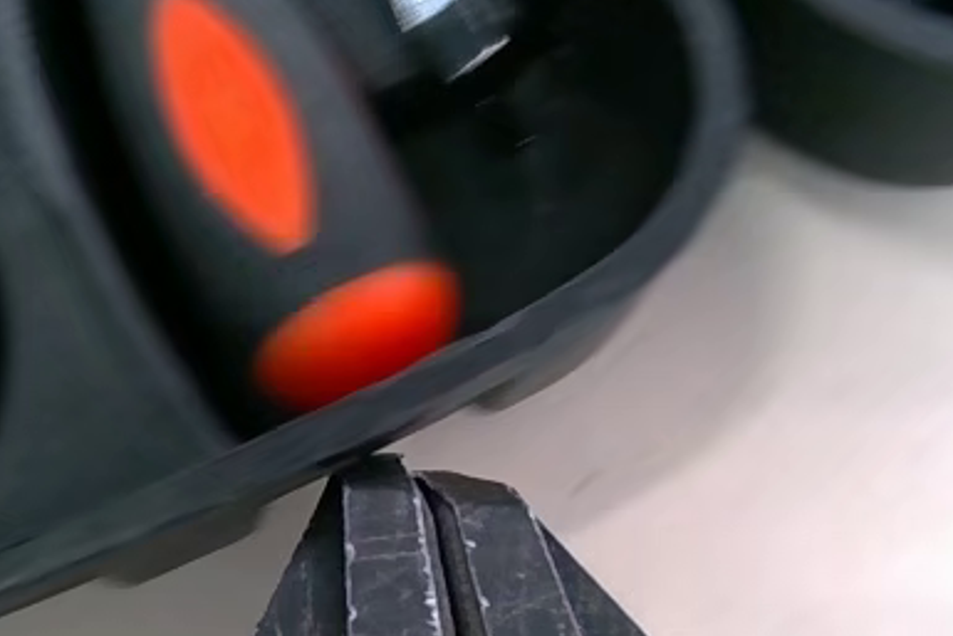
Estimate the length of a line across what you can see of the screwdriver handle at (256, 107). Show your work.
Real span ~ 2.4 cm
Edges: (137, 169), (337, 65)
Apparent span = sqrt((337 - 137)**2 + (169 - 65)**2) = 225 px
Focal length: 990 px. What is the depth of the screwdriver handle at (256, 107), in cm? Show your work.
Depth = focal length * real span / apparent span = 990 * 2.4 / 225 = 10.6 cm
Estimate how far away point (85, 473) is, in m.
0.10
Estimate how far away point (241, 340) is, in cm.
10.4
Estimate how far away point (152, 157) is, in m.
0.11
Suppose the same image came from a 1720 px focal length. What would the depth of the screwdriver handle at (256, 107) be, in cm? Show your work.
Depth = focal length * real span / apparent span = 1720 * 2.4 / 225 = 18.3 cm
